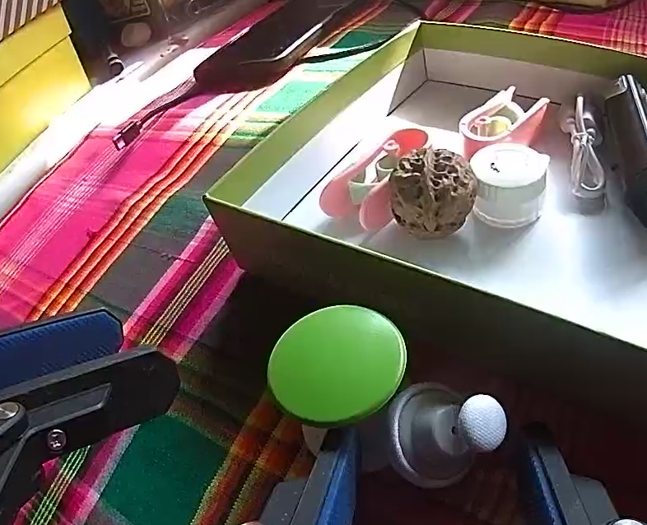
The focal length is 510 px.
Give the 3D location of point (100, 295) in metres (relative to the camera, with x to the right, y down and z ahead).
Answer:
(-0.100, 0.012, 0.209)

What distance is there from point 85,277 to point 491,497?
197 mm

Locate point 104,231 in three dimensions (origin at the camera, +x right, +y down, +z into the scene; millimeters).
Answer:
(-113, -17, 243)

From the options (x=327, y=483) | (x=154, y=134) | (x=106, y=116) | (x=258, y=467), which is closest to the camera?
(x=327, y=483)

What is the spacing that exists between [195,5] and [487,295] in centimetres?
50.9

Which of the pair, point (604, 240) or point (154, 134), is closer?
point (604, 240)

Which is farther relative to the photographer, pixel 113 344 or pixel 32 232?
pixel 32 232

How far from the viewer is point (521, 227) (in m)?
0.166

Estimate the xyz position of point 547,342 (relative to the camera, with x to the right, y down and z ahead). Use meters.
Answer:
(0.051, 0.018, 0.106)

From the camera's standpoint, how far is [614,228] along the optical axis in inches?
6.10

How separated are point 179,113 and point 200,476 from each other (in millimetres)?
240

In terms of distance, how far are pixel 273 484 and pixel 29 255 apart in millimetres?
210

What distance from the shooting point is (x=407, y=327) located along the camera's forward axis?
0.141 metres

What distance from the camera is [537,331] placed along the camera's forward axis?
0.105 metres

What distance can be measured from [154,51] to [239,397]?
16.62 inches

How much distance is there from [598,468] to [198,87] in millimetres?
322

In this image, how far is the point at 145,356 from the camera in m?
0.120

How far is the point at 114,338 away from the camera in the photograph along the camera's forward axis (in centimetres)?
15.4

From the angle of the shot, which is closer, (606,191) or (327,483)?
(327,483)

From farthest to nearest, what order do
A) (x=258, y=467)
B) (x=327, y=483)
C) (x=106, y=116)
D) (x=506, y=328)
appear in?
(x=106, y=116), (x=258, y=467), (x=506, y=328), (x=327, y=483)

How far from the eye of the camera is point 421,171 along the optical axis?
158 millimetres

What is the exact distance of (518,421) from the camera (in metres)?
0.121

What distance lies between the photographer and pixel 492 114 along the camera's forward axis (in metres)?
0.193
